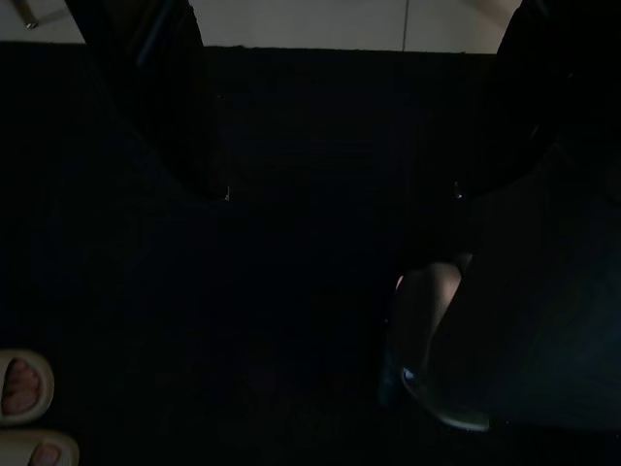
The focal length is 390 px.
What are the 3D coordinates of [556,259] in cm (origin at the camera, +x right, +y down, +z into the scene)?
(4.4, 0.4, 6.8)

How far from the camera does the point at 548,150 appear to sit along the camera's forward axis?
0.227 ft

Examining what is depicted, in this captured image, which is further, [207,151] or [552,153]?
[207,151]

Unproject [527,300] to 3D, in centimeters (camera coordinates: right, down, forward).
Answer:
(4.3, 1.3, 7.5)

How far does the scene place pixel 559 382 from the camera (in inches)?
2.99

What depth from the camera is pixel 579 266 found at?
6.4 cm

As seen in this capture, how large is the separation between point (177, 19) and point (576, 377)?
0.358 ft

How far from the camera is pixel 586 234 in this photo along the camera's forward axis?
62mm

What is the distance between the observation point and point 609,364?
67mm

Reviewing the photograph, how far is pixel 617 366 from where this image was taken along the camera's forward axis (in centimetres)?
9.3

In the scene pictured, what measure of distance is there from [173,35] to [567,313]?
0.096 m

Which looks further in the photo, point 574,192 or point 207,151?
point 207,151

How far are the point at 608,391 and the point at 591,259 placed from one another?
2.8 centimetres

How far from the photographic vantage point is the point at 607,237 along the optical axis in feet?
0.199

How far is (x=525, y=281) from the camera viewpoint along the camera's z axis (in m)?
0.075

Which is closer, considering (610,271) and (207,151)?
(610,271)

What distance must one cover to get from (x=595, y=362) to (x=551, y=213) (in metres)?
0.028

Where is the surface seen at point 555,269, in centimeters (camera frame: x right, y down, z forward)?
(4.5, 0.6, 6.9)

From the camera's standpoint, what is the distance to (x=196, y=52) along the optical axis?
9.0cm

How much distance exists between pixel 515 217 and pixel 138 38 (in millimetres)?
87

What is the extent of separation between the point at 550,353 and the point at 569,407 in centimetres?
1.7
